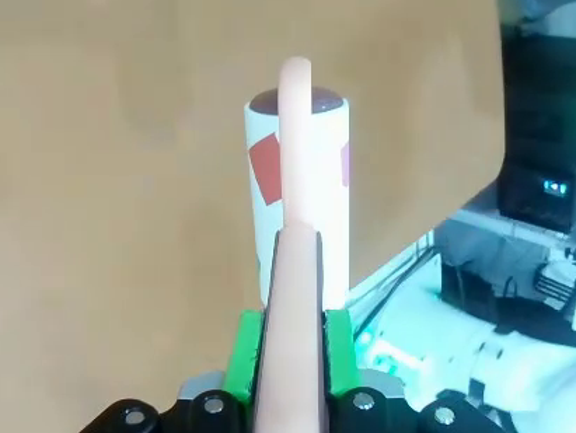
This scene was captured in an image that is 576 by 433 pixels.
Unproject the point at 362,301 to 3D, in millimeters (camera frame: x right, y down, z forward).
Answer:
(108, 125, 732)

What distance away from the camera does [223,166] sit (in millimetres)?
405

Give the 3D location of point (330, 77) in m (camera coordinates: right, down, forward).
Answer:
(0.039, -0.128, 0.458)

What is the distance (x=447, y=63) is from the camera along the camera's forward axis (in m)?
0.58

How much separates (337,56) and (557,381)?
0.49 metres

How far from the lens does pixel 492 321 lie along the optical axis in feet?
2.32

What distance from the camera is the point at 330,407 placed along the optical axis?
0.11m

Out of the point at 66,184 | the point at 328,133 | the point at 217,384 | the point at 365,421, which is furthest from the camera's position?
the point at 66,184

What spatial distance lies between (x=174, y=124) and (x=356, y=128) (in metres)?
0.20

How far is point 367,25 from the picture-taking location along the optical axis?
47.6cm

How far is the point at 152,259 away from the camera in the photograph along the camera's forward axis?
382 millimetres

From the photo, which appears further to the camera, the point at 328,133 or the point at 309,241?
the point at 328,133

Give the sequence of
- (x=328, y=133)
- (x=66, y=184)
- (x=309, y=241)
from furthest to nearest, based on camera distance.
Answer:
(x=66, y=184)
(x=328, y=133)
(x=309, y=241)

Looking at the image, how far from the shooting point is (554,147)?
1.76 metres

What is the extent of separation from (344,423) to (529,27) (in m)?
2.36

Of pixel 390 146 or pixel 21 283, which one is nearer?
pixel 21 283

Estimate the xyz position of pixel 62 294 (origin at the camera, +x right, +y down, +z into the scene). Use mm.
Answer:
(-161, 57, 338)

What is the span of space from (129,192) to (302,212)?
22.4cm

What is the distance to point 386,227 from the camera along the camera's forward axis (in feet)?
1.88

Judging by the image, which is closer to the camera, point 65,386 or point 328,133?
point 328,133

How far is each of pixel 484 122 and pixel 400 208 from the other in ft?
0.71

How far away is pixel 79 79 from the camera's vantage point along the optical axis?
0.31 m

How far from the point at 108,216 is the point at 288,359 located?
266mm
